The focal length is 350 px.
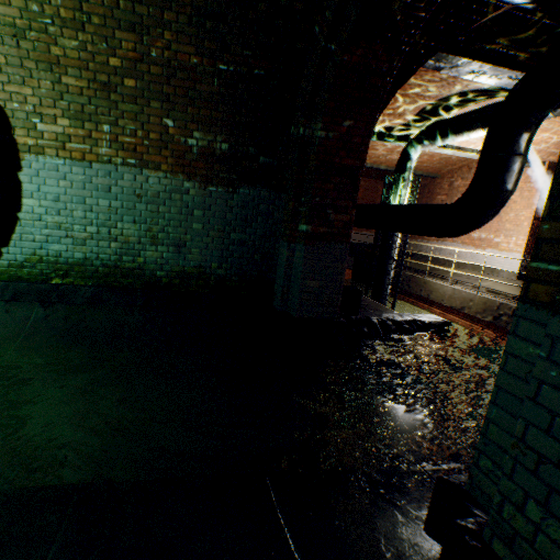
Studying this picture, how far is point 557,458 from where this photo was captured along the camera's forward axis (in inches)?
54.3

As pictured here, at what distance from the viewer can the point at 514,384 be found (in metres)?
1.75

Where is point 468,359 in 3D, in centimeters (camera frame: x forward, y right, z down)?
(544, 284, 123)

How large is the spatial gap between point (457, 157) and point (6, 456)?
1644cm

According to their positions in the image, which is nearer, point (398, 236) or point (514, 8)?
point (514, 8)

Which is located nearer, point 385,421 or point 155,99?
point 385,421

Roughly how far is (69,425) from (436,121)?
10757 millimetres

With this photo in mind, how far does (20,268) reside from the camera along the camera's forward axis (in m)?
4.55

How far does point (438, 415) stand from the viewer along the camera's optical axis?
3915 millimetres

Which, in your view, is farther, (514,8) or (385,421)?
(514,8)

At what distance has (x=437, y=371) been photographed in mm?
4863

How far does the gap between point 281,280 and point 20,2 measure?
14.1ft

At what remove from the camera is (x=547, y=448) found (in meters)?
1.42

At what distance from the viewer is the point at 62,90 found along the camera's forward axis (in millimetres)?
4228

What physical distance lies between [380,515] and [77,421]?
256 centimetres

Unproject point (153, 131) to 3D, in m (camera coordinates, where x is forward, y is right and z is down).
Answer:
(4.62, -1.67, -1.93)

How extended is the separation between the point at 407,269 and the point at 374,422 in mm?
13843

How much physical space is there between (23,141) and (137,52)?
5.83 ft

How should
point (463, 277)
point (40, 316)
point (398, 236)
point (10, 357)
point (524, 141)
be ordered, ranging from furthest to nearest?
1. point (463, 277)
2. point (398, 236)
3. point (524, 141)
4. point (40, 316)
5. point (10, 357)

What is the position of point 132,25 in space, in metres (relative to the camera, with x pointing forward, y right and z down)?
(4.06, -1.69, -2.87)

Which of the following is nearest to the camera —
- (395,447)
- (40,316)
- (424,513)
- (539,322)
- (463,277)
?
(539,322)

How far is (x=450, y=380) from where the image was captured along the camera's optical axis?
4.94m

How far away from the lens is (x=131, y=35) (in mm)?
4115
